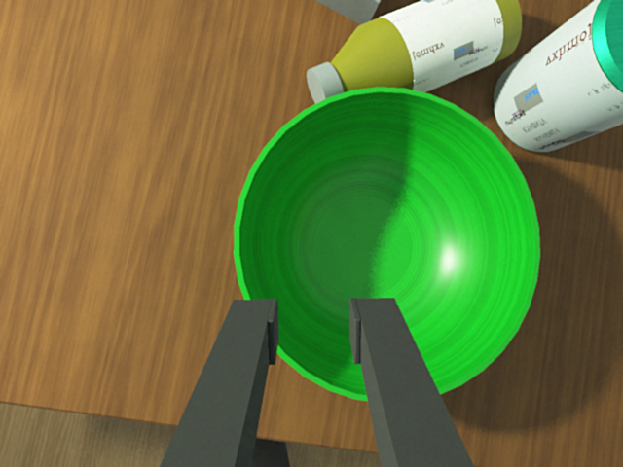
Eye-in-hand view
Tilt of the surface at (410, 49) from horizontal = 12°
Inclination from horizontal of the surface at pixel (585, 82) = 90°
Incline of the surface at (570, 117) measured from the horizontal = 90°
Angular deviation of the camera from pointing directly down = 9°
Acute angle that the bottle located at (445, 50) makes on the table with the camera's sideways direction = 25°
